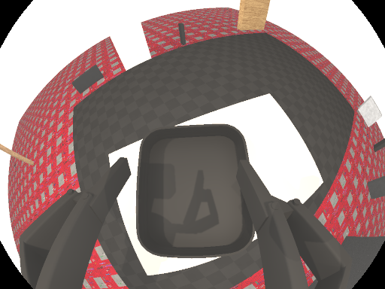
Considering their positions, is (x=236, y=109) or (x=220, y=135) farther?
(x=236, y=109)

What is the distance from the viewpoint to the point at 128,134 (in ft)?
0.972

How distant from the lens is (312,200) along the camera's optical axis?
203 mm

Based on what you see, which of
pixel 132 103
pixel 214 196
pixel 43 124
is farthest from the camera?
pixel 43 124

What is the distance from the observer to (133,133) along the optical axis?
0.297 meters

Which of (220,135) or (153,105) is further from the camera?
(153,105)

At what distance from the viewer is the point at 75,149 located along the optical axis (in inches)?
11.49

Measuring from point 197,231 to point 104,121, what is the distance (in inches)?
14.26

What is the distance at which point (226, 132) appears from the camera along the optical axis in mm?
258

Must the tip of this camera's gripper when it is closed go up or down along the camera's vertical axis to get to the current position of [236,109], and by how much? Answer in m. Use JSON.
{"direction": "up", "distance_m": 0.104}

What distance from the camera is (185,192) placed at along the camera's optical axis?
23.5cm

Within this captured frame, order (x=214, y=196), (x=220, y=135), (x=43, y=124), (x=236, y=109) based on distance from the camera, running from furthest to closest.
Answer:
(x=43, y=124), (x=236, y=109), (x=220, y=135), (x=214, y=196)

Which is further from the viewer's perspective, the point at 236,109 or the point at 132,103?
the point at 132,103

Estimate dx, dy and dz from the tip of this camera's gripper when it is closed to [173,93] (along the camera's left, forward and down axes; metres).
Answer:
(0.043, 0.235, -0.154)

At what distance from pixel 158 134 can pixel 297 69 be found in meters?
0.613

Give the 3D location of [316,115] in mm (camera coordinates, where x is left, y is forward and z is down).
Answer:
(-397, 291, -93)

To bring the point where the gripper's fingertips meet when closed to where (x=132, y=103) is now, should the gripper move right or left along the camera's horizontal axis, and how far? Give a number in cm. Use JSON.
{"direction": "left", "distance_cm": 15.8}

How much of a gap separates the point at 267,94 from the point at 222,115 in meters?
0.166

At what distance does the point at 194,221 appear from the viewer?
0.214m

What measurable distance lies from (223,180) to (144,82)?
1.167 ft

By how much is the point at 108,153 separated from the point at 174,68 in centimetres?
32.1

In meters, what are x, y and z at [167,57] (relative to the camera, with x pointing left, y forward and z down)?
(0.095, 0.422, -0.329)

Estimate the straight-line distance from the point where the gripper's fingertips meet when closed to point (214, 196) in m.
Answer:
0.156

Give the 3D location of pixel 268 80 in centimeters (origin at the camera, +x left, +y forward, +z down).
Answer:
(-24.5, 34.8, -20.4)

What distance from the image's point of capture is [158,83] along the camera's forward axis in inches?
14.17

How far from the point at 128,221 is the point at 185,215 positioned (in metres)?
0.119

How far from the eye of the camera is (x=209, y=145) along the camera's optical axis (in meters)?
0.269
